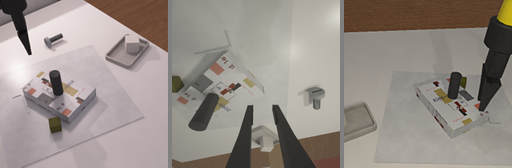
<question>How far off is the cylinder @ (204, 113) from whoever took this picture? Roughly is fine.</question>
<answer>0.18 meters.</answer>
<question>i need the depth for the book @ (225, 85)
Roughly is fine.</question>
<answer>0.21 meters.</answer>
<question>How far from the tray @ (260, 133) is the book @ (225, 85)? Roughly is fine.</question>
<answer>0.31 meters.</answer>
